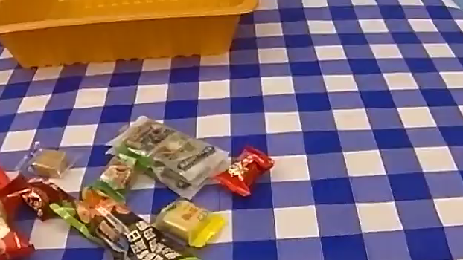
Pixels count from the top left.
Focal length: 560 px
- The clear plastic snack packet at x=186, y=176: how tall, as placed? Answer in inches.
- 0.8 inches
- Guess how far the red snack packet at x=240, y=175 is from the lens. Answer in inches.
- 14.9 inches
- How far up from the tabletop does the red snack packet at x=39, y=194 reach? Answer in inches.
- 0.6 inches
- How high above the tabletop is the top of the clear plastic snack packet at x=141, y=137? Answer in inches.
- 0.7 inches
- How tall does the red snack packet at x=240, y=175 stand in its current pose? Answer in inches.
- 0.7 inches
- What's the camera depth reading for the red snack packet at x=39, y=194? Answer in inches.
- 15.0 inches
